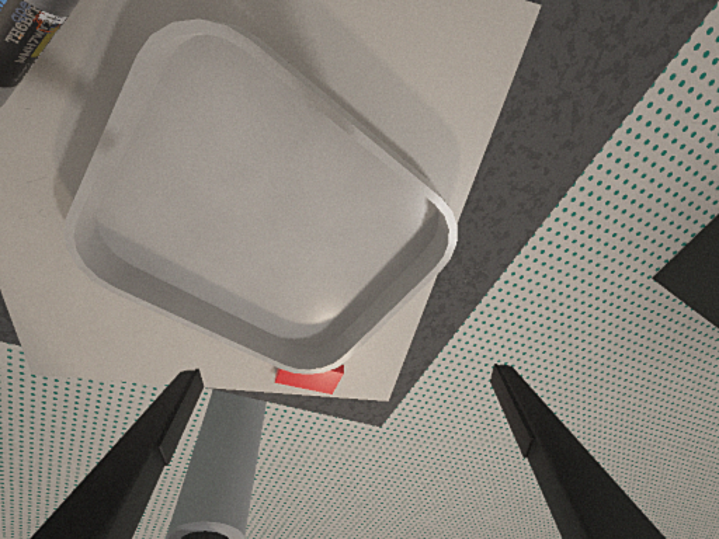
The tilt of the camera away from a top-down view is 33°.
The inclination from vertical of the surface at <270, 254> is 90°.
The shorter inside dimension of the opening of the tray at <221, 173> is 0.159 m.
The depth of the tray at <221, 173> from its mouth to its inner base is 0.025 m.
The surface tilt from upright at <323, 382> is 90°.
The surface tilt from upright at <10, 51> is 30°.
